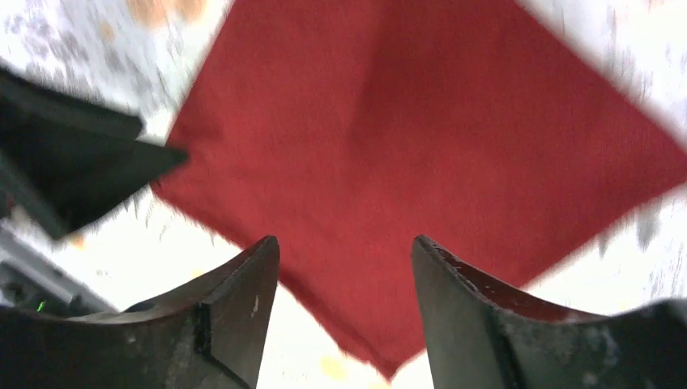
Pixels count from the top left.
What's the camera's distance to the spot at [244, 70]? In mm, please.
235 mm
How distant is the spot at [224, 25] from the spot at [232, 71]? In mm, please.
29 mm
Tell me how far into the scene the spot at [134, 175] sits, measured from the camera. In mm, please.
199 mm
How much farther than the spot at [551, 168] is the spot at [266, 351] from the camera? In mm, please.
147 mm
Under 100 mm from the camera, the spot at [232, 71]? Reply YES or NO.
NO
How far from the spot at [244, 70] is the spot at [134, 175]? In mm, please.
97 mm
